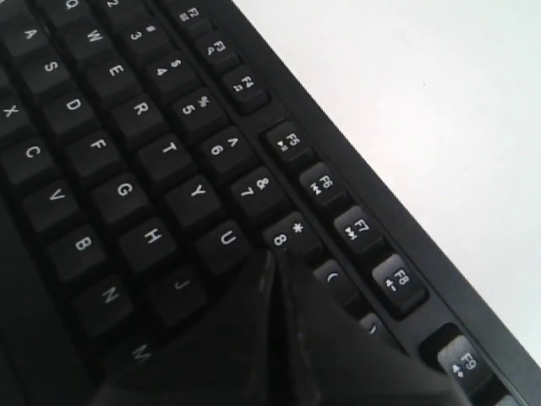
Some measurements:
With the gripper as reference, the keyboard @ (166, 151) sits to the left.
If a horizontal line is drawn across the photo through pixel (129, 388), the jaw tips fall above it.
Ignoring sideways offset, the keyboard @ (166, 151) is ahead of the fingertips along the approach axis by 34 millimetres.
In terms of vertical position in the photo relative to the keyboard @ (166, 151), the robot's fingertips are further down.
